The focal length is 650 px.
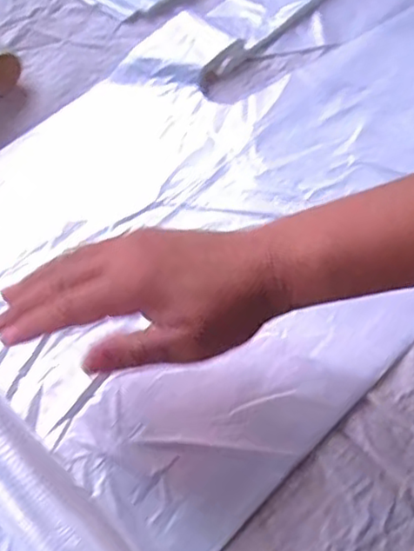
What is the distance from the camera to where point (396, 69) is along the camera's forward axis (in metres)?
0.513

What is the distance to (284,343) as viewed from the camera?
40.6 centimetres

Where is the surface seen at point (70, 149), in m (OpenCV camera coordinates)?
(-0.102, -0.095, 0.480)

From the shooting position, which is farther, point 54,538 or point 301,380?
point 301,380

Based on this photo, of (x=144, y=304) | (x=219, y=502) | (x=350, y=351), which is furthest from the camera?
(x=350, y=351)

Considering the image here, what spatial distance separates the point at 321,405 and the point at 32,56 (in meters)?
0.371

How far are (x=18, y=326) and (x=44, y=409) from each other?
8.2cm

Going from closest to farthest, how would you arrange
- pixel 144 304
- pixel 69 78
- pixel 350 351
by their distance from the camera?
1. pixel 144 304
2. pixel 350 351
3. pixel 69 78

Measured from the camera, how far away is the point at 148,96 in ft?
1.662

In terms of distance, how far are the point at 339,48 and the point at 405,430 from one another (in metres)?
0.312

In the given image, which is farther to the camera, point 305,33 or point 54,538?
point 305,33

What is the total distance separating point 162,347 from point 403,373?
0.166 m

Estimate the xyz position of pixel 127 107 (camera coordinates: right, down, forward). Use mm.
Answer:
(-62, -132, 501)

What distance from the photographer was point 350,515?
360 millimetres

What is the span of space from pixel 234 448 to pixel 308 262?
12.5cm

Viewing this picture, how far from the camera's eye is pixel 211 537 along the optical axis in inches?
14.07

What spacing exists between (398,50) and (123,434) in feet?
1.215

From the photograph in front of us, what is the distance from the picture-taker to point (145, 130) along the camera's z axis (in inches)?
19.27

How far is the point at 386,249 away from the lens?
1.021ft

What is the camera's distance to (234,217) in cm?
45.1

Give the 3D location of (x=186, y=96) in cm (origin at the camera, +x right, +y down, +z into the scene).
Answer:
(-1.6, -14.1, 50.6)

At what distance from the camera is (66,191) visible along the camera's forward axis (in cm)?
46.3

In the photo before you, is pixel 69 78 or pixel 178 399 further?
pixel 69 78
